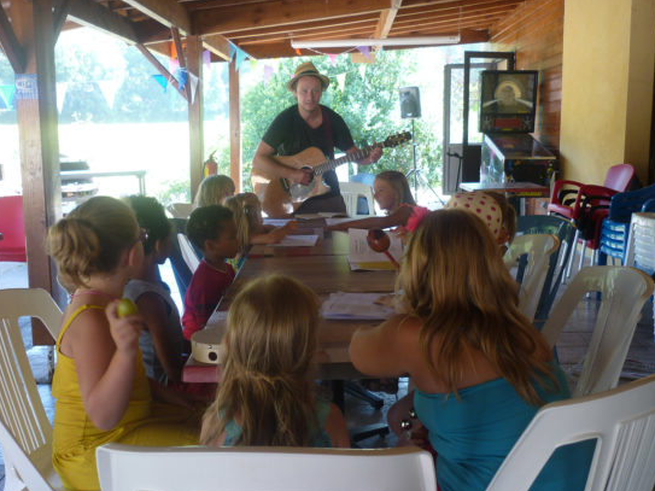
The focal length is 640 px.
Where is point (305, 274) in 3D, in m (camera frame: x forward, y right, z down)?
(2.33, -0.08, 0.11)

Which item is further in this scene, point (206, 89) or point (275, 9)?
point (206, 89)

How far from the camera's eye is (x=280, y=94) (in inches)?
590

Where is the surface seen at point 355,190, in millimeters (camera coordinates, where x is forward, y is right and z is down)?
(5788, 251, -503)

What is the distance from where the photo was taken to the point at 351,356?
138 centimetres

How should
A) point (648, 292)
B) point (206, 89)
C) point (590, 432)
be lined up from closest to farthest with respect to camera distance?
point (590, 432), point (648, 292), point (206, 89)

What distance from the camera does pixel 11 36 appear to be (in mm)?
3619

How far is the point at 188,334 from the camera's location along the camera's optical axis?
2.28 meters

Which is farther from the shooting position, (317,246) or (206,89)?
(206,89)

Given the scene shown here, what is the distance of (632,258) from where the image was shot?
14.0 ft

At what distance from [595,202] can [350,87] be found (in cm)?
1015

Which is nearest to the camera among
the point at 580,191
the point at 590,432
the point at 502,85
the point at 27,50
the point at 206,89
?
the point at 590,432

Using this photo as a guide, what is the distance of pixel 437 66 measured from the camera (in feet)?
51.8

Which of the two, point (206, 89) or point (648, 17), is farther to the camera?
point (206, 89)

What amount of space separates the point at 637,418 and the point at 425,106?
48.7ft

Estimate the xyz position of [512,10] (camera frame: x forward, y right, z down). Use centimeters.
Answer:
(992, 286, -365)

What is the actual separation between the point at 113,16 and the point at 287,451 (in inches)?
254

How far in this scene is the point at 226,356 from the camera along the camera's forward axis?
48.4 inches

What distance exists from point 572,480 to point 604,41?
5.93 meters

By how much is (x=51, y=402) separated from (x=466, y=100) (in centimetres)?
726

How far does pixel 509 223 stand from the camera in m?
2.49

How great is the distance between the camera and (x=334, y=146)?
414 cm

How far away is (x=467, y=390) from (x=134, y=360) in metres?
0.68
